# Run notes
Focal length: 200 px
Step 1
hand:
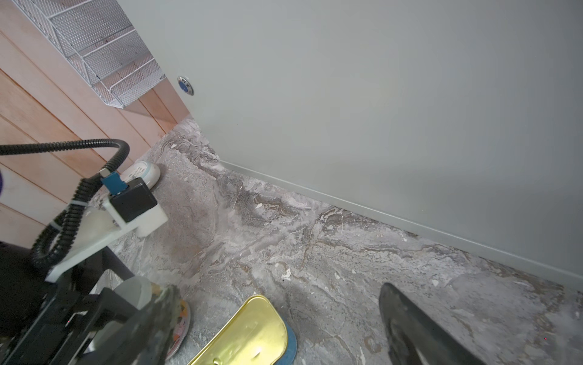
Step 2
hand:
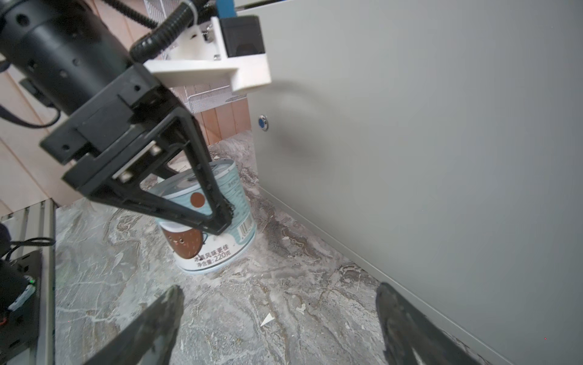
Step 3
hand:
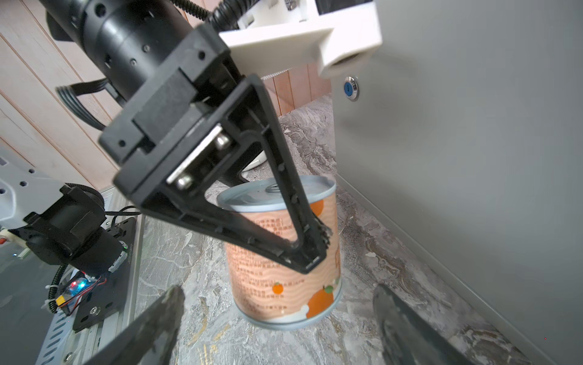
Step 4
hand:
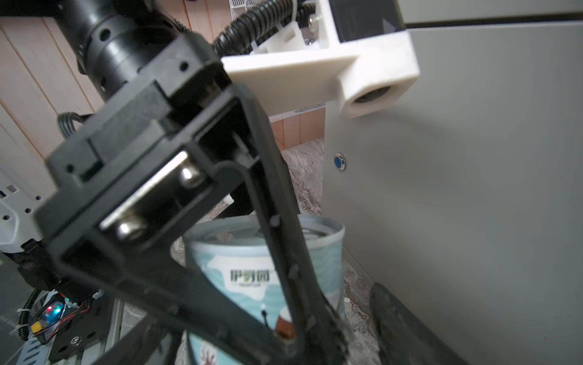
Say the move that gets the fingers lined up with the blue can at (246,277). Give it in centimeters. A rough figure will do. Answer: 1 centimeter to the left and 3 centimeters up.
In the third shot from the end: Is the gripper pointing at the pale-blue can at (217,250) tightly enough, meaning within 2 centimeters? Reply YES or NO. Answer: NO.
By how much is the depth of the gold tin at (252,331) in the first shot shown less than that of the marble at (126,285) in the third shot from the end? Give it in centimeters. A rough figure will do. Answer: 15 centimeters.
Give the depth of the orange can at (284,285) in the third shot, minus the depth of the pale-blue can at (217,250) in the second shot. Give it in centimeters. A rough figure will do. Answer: -5 centimeters.
